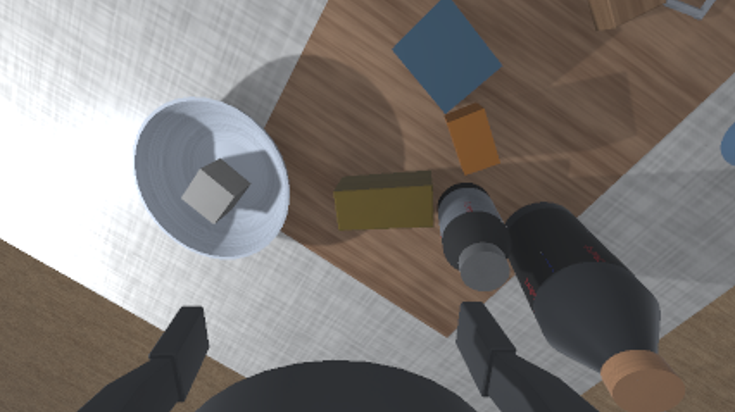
| up-down alignment to the block at pixel (471, 138), tool frame | up: 4.5 cm |
| the bowl at pixel (188, 149) vs the bottle at pixel (473, 237) nearest fingers | the bottle |
| distance, fingertips to the block at pixel (446, 56) | 22.2 cm |
